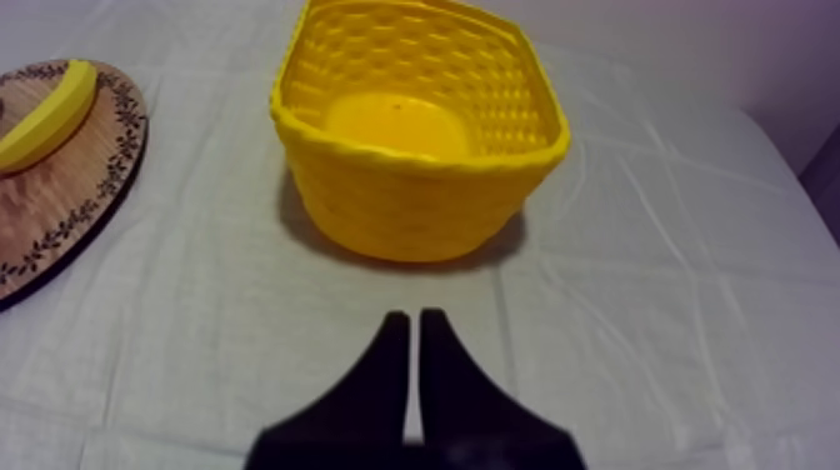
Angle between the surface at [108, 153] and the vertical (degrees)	80
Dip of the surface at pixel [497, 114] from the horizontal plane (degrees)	73
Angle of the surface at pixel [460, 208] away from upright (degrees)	8
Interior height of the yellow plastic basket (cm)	10.4
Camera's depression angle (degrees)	48
